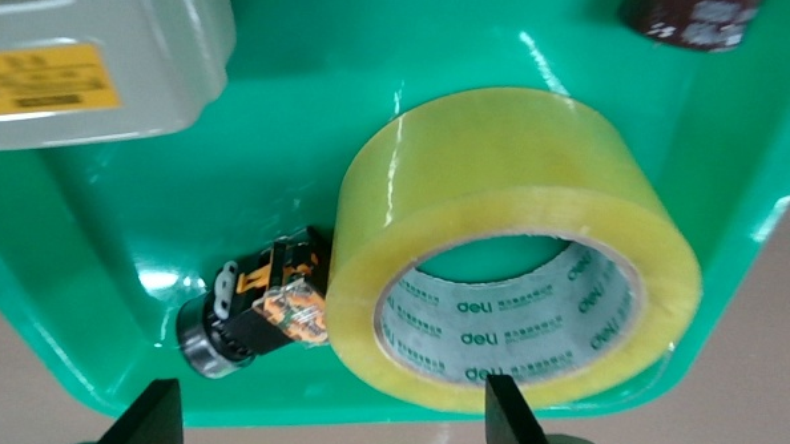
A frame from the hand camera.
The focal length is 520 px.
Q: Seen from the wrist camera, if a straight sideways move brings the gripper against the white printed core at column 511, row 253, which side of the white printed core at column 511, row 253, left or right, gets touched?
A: left
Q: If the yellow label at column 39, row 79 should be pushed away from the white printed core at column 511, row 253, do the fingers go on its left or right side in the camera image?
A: right
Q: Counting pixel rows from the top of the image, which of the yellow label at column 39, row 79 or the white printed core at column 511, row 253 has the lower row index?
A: the yellow label
